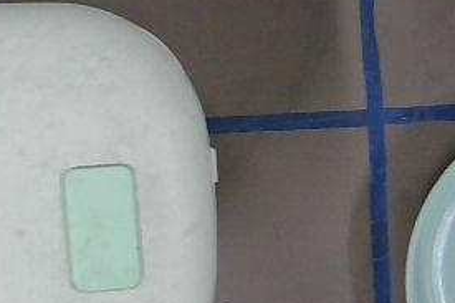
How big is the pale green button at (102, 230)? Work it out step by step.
Real span ≈ 4.5 cm
Opposite edges: (97, 166), (108, 291)
Span in pixels = √((108 − 97)² + (291 − 166)²) = 125 px
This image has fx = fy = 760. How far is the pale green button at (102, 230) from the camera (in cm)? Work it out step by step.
Distance from the camera = focal length × real span ÷ span in pixels = 760 × 4.5 ÷ 125 = 27.4 cm
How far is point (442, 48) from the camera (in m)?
0.45
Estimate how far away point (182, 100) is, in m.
0.29
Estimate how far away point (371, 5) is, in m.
0.45
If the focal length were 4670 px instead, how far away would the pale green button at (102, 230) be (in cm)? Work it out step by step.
Distance from the camera = focal length × real span ÷ span in pixels = 4670 × 4.5 ÷ 125 = 168.1 cm
